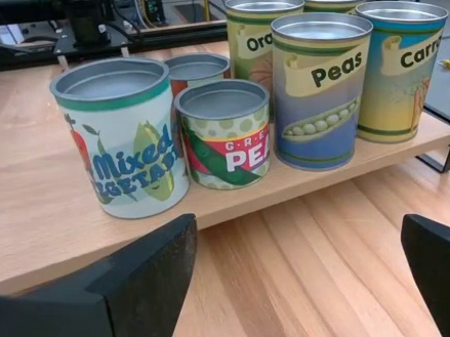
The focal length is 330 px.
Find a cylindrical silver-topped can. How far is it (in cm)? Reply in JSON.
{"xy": [128, 100], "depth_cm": 17.3}
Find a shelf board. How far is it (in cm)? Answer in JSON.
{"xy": [33, 229], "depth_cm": 21.0}
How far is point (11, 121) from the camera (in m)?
0.43
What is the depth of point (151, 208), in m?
0.22
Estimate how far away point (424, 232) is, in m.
0.09
